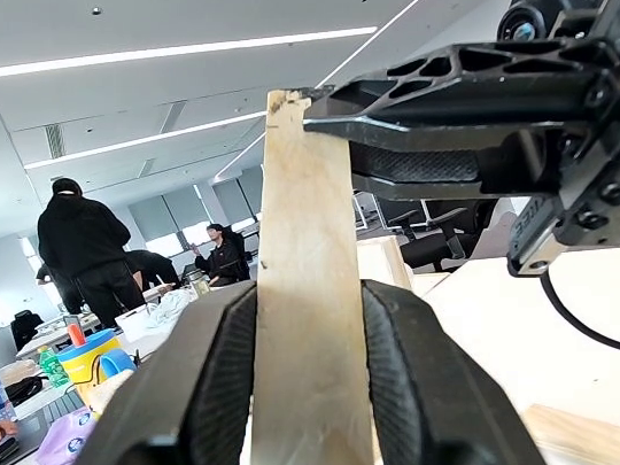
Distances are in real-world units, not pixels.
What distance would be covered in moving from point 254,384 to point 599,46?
0.144m

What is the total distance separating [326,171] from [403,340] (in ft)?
0.195

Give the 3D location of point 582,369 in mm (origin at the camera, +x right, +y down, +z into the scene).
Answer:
(288, 144, 359)

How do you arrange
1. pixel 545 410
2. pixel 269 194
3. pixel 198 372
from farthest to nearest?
pixel 545 410, pixel 269 194, pixel 198 372

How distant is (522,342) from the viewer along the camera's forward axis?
1.448 feet

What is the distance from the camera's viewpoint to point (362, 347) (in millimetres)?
84

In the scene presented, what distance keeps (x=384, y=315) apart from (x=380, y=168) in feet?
0.221

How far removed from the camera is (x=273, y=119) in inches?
4.58

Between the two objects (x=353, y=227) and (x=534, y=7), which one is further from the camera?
(x=534, y=7)

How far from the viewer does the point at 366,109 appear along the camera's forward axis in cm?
11.0

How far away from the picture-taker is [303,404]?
3.06 inches

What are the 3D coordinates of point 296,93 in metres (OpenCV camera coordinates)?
(-0.004, -0.045, 0.120)

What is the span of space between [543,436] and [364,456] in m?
0.307

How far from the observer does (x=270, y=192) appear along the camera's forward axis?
0.345ft

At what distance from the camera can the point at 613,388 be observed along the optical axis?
31.9 centimetres

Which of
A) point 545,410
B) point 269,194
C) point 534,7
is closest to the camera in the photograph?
point 269,194

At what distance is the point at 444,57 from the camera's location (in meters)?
0.107

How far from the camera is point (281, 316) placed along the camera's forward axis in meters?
0.087

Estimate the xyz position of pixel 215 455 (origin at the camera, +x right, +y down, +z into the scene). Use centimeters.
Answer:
(-1.7, 3.9, 5.8)

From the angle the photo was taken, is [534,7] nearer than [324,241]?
No

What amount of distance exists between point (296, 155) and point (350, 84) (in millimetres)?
30

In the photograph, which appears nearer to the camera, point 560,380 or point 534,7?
point 534,7
